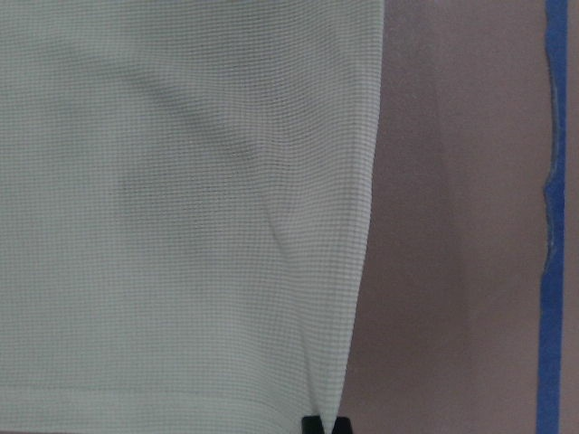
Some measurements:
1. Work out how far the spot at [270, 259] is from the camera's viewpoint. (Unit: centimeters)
About 19.3 cm.
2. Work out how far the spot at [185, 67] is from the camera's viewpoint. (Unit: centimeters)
About 20.0 cm.
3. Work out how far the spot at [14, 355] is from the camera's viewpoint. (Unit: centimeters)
About 20.2 cm.
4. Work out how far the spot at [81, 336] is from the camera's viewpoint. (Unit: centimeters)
About 20.0 cm.
